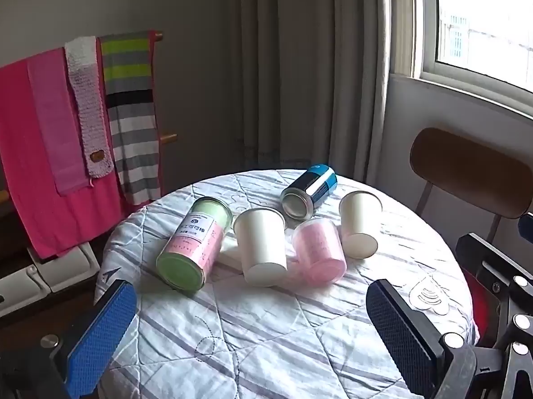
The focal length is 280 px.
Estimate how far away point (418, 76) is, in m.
0.80
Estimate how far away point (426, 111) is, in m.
0.76
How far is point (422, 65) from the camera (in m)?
0.80
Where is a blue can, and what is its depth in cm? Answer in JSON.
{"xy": [314, 186], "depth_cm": 45.3}
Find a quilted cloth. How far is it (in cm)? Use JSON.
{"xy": [264, 385], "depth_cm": 22.3}
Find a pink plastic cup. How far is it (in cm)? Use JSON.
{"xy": [316, 241], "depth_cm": 32.8}
